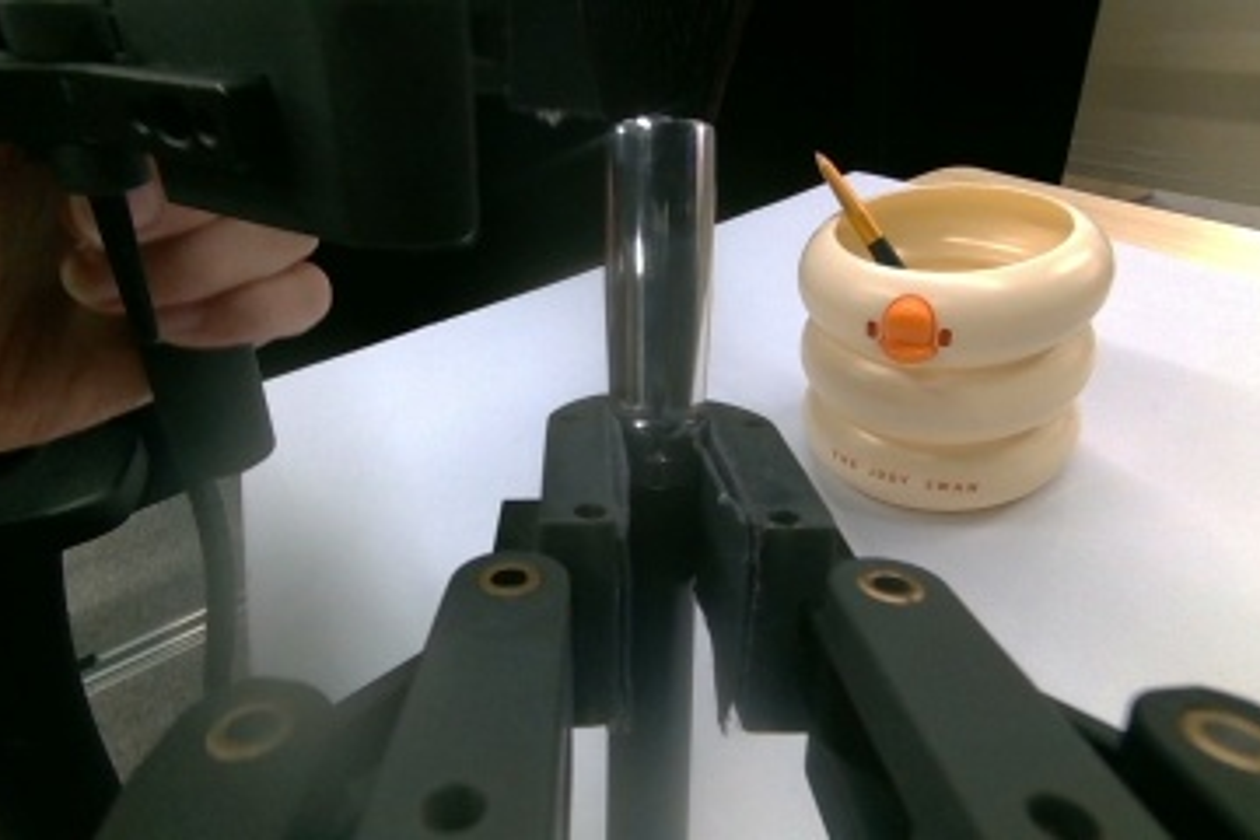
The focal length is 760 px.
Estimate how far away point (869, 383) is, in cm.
26.9
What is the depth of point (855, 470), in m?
0.293
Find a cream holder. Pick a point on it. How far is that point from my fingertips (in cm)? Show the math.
Where the fingertips would meet: pixel (647, 463), depth ≈ 11.2 cm
Cream holder: pixel (946, 348), depth ≈ 24.2 cm
Ahead = object depth - fingertip depth = 24.2 - 11.2 = 13.0 cm
Right of the fingertips ≈ 10.6 cm
Down from the fingertips ≈ -2.9 cm
Straight-line distance = √(ahead² + right² + down²) = √(13.0² + 10.6² + (-2.9)²) = 17.0 cm
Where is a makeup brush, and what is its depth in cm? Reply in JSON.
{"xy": [862, 222], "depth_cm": 29.1}
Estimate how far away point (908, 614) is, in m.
0.065
